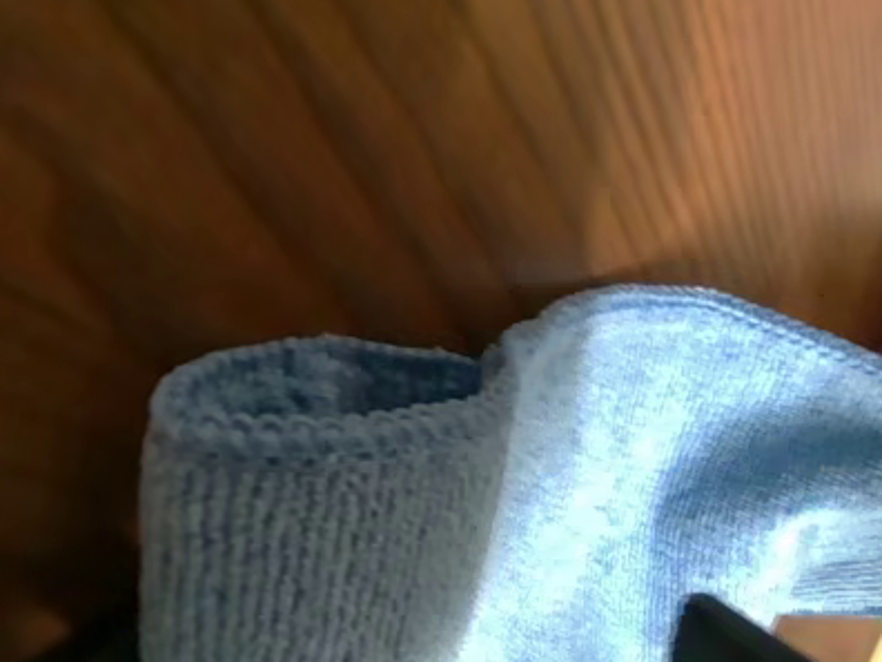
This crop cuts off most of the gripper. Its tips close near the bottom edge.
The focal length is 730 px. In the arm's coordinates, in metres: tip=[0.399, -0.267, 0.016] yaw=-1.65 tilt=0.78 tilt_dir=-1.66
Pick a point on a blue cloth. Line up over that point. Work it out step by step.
Blue cloth: pixel (444, 522)
Going straight down, the gripper lands at: (394, 631)
Error right in the picture ≈ 0.005 m
Error up in the picture ≈ 0.018 m
Picture right, in the arm's axes = (cos(yaw), sin(yaw)) = (cos(-1.65), sin(-1.65)) = (-0.079, -0.997)
Picture up, in the arm's axes = (-sin(yaw), cos(yaw)) = (0.997, -0.079)
Move = error right × picture right + error up × picture up = 0.005 × (-0.079, -0.997) + 0.018 × (0.997, -0.079) = (0.018, -0.006) m
Target = tip + move = (0.399, -0.267) + (0.018, -0.006) = (0.417, -0.273) m
Distance to move = √(0.018² + (-0.006)²) = 0.019 m
Lined up before moving (within 0.02 m)? 0.019 < 0.02, so yes
